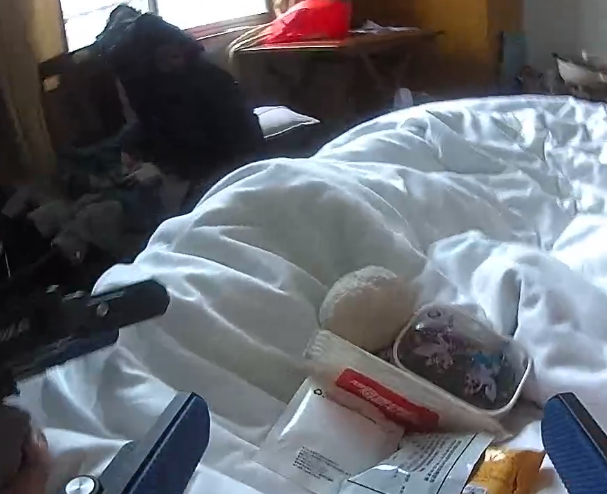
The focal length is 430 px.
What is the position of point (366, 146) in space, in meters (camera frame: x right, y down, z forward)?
(0.103, -0.170, 0.695)

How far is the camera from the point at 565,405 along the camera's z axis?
0.09 m

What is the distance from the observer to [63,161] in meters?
1.27

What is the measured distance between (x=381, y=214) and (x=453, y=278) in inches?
3.72

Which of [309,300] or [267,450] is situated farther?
[309,300]

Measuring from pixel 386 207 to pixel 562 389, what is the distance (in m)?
0.25

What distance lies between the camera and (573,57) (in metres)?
1.84

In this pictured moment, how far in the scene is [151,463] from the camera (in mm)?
81

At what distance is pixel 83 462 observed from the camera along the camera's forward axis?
6.68 inches

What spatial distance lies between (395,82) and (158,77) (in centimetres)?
104.7

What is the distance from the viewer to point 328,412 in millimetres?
259

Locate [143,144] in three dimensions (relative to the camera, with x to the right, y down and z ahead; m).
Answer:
(-0.525, -0.329, 1.282)

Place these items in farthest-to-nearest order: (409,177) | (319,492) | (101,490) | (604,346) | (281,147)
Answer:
1. (281,147)
2. (409,177)
3. (604,346)
4. (319,492)
5. (101,490)

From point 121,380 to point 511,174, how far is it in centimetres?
66.2

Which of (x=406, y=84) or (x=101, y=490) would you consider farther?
(x=406, y=84)

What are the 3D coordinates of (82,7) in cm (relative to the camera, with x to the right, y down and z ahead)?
(-102.2, -105.2, 147.9)

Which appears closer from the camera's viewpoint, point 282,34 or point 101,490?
point 101,490

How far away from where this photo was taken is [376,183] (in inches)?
19.41

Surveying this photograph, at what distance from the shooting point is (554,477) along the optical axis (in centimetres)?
18.2

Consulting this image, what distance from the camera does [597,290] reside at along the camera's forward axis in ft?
0.92

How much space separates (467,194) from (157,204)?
0.92 metres

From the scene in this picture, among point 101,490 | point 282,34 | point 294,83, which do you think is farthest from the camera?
point 294,83

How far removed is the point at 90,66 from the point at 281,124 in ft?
2.49
